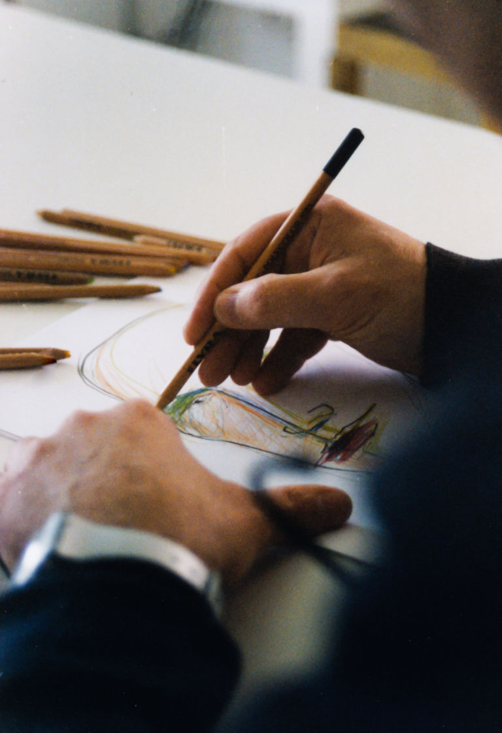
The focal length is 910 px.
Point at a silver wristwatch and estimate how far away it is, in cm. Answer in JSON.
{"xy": [114, 546], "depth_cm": 35.6}
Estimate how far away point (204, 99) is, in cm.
57.7
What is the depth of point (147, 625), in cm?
35.2
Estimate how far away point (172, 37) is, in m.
0.551
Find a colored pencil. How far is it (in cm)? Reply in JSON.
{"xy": [268, 257], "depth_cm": 43.5}
